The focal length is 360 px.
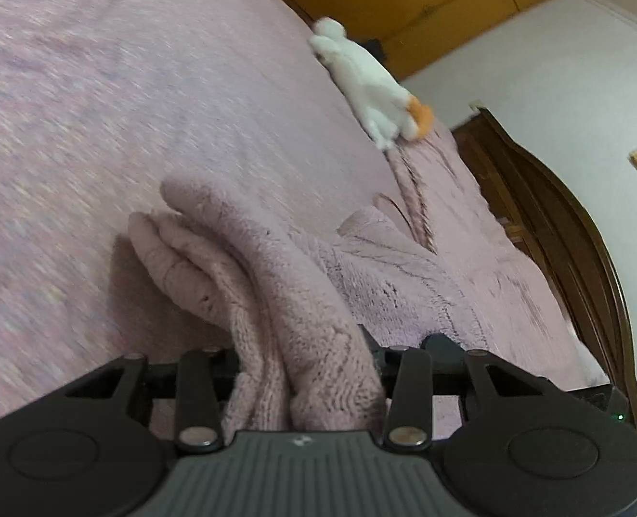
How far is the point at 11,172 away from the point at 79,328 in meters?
0.101

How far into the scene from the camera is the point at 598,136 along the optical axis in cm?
147.6

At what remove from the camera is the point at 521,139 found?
5.966 feet

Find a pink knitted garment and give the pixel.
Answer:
(249, 267)

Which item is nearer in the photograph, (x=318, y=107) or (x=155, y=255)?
(x=155, y=255)

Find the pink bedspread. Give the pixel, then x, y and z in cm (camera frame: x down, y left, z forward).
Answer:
(57, 142), at (-7.5, 17.0, 17.9)

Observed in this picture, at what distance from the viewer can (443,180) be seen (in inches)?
44.24

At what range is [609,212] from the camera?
1322 millimetres

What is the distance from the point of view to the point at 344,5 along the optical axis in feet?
7.106

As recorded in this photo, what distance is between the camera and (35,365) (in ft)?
0.415

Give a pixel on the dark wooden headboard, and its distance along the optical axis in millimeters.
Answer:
(587, 258), 1245 millimeters

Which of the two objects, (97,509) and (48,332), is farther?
(48,332)

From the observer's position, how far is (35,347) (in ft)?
0.426

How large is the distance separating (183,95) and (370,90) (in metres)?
0.813

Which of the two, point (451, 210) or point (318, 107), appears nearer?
point (318, 107)

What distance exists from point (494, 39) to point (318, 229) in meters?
2.926

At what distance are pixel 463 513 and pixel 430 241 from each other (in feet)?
2.985

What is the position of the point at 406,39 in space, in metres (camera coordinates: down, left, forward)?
(-1.756, -0.726, 2.437)

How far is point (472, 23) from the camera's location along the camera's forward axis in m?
2.290

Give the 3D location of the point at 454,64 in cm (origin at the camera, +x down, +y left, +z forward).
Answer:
(-157.2, -112.6, 246.0)
